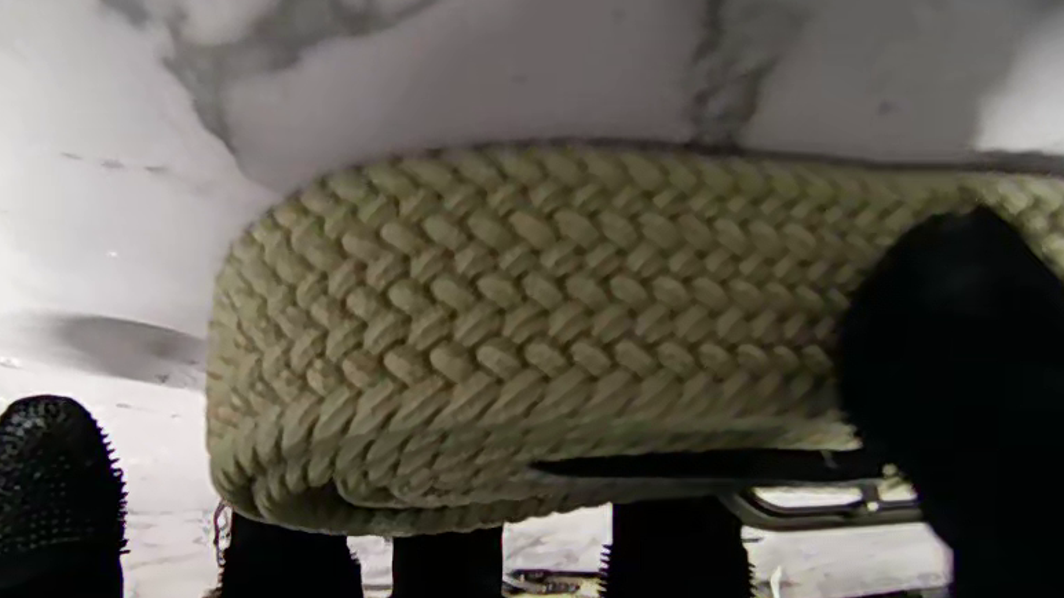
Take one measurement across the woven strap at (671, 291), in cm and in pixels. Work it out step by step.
Real span ≈ 3.4 cm
Endpoints: (645, 149), (701, 450)
Span in pixels = sqrt((701 - 645)^2 + (450 - 149)^2) = 306 px
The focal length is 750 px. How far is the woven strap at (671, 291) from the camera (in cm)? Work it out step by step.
Distance from the camera = focal length * real span / span in pixels = 750 * 3.4 / 306 = 8.3 cm
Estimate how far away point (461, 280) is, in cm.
8.0
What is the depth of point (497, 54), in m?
0.074
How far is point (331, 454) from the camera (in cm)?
8.5
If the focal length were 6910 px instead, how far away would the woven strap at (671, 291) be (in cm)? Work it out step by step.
Distance from the camera = focal length * real span / span in pixels = 6910 * 3.4 / 306 = 76.8 cm
